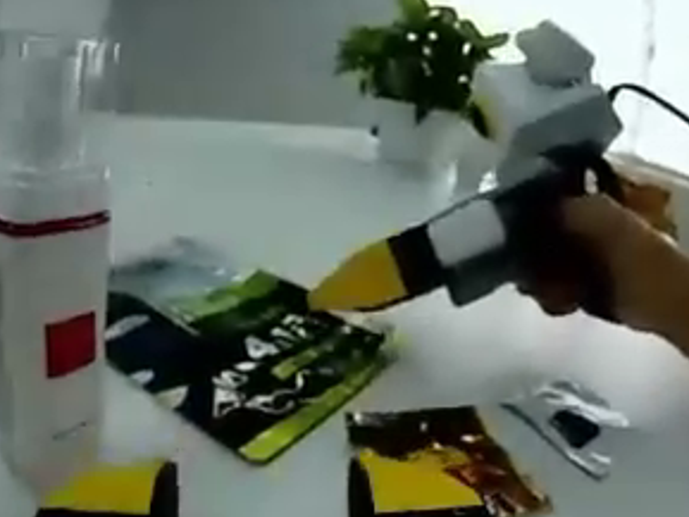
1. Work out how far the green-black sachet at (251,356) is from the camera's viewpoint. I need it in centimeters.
20.8 cm.
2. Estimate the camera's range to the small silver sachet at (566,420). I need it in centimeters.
20.9 cm.
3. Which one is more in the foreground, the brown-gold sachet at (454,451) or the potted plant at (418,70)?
The brown-gold sachet.
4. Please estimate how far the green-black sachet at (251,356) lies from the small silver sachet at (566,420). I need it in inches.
5.7 in.
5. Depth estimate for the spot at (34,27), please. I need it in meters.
2.052 m.
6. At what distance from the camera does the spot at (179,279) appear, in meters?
0.263 m.
